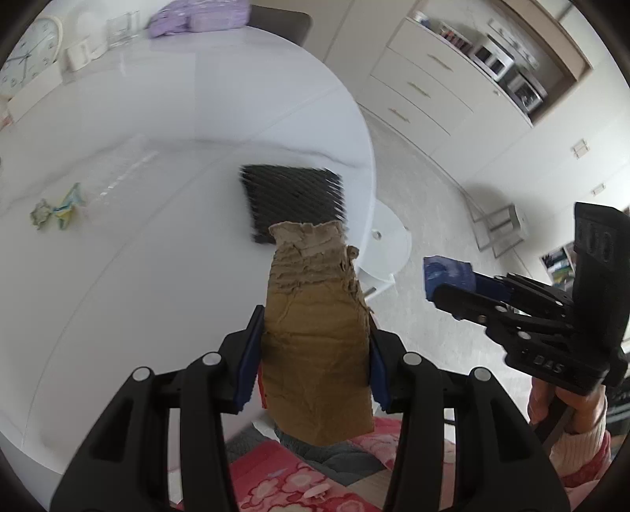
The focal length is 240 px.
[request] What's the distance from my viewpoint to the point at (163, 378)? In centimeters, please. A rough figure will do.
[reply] around 7 cm
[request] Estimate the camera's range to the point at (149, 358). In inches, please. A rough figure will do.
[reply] around 8 in
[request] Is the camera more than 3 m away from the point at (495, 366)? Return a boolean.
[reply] false
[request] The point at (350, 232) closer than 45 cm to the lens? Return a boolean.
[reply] true
